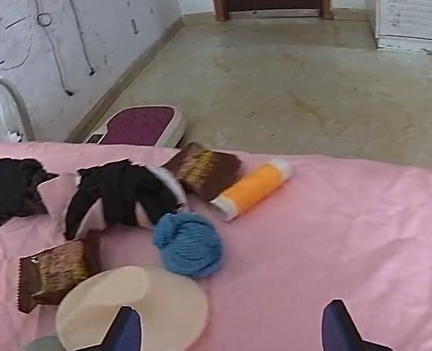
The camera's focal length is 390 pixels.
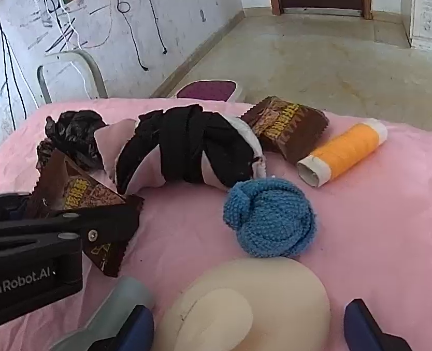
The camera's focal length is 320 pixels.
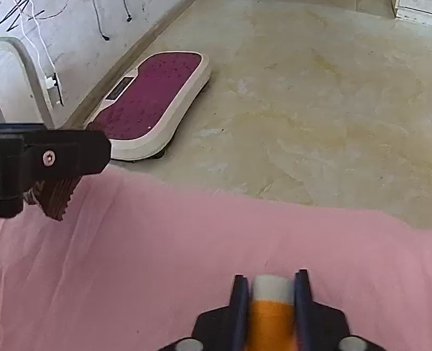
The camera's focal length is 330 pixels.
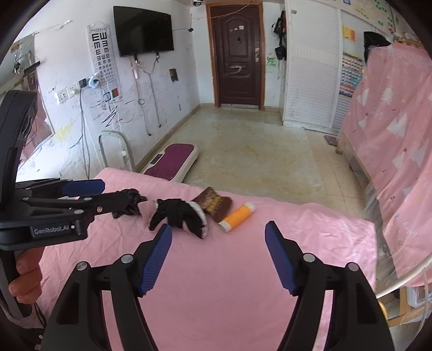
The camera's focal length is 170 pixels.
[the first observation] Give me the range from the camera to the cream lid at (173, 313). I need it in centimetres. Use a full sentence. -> The cream lid at (173, 313) lies at roughly 17.6cm from the camera.
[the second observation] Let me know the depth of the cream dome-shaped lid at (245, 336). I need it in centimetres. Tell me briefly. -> The depth at the cream dome-shaped lid at (245, 336) is 9.4cm.
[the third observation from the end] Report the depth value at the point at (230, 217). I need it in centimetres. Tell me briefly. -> The point at (230, 217) sits 12.7cm from the camera.
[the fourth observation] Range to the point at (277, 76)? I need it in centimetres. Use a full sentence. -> The camera's distance to the point at (277, 76) comes out to 213.8cm.
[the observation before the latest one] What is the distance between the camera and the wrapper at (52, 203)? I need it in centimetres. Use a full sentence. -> Along the camera's viewing axis, the wrapper at (52, 203) is 12.0cm out.
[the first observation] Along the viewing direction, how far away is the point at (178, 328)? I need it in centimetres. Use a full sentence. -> Looking through the camera, the point at (178, 328) is about 17.3cm away.
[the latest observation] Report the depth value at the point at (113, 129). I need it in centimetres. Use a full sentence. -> Relative to the camera, the point at (113, 129) sits at a depth of 111.1cm.
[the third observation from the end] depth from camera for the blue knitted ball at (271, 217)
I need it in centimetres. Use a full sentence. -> In camera coordinates, the blue knitted ball at (271, 217) has a depth of 12.2cm.
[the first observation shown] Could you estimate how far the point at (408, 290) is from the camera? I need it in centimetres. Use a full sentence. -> Looking through the camera, the point at (408, 290) is about 17.1cm away.
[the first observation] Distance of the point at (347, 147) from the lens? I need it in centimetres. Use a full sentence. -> The camera's distance to the point at (347, 147) comes out to 148.2cm.
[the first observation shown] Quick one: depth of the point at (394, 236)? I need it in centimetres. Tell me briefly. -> Measured from the camera, the point at (394, 236) is 19.9cm away.
